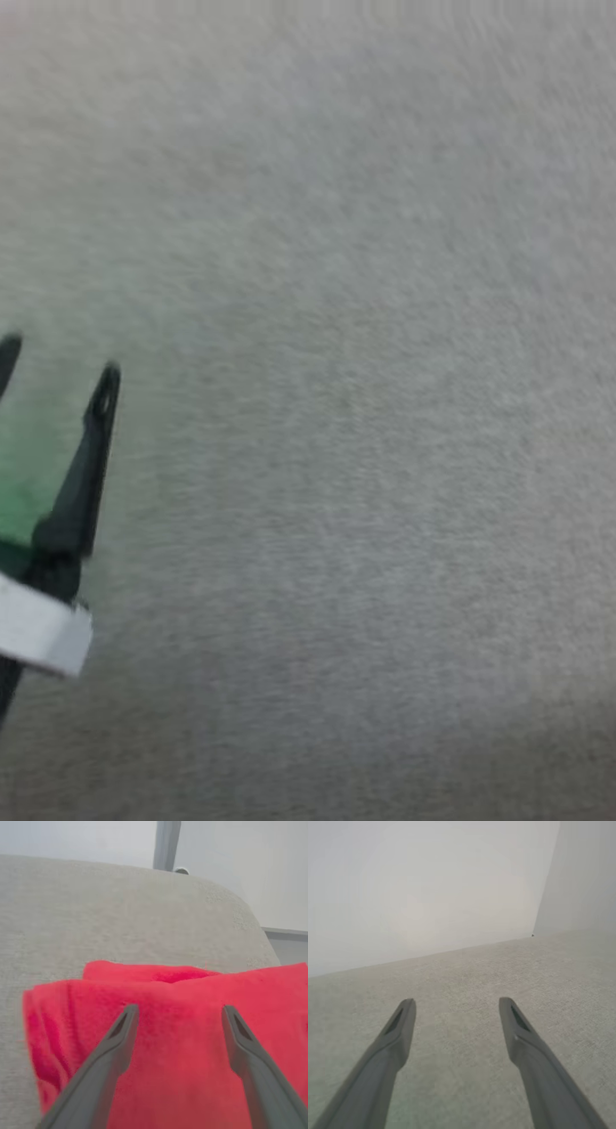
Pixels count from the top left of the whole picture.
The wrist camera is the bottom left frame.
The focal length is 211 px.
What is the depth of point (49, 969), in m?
0.170
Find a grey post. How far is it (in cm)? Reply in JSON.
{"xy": [165, 843], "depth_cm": 40.8}
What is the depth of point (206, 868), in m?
0.500
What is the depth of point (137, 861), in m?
0.426
